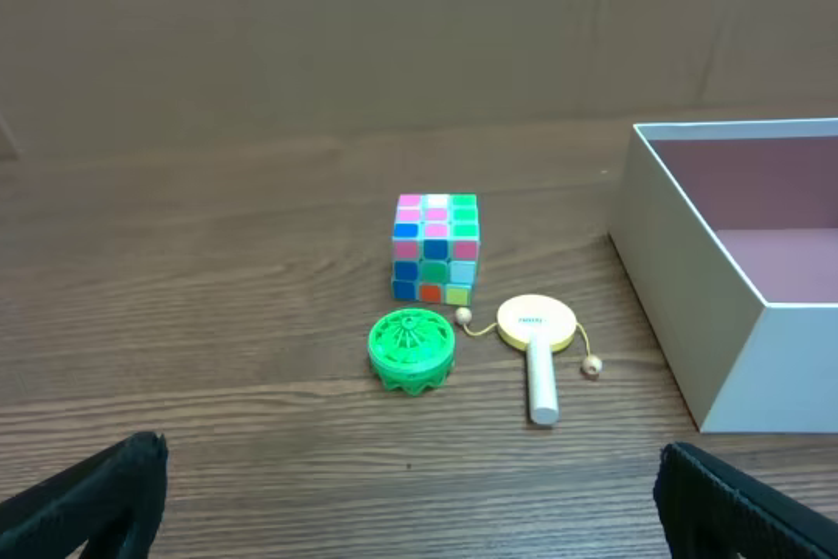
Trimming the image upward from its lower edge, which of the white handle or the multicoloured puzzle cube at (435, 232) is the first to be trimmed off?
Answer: The white handle.
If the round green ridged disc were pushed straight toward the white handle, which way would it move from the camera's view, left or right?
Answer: Right.
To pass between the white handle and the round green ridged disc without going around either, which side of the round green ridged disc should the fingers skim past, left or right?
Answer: Right.
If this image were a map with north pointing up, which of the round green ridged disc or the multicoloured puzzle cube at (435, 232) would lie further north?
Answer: The multicoloured puzzle cube.
